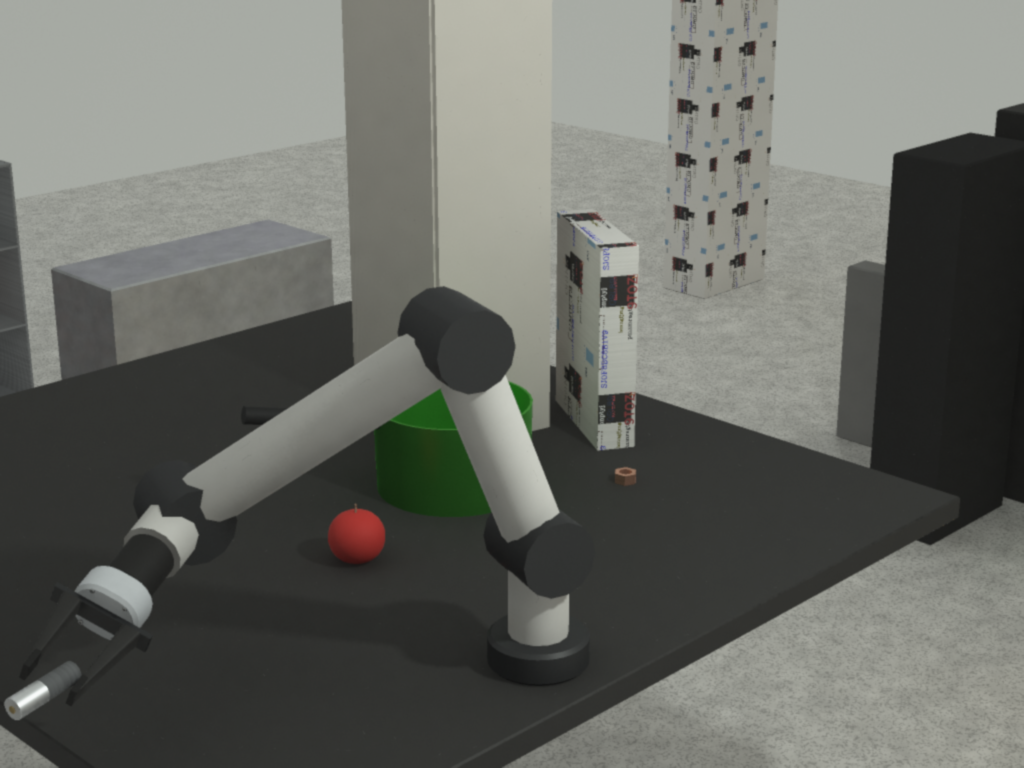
### Identify the one closer to the camera: the box @ (596, 327) or the battery @ (42, 690).
the battery

### How far from the camera would you say the nut @ (625, 476) is?
2.19 meters

### Does the surface at (389, 191) fall at a range of less than 0.96 meters from the camera?
no

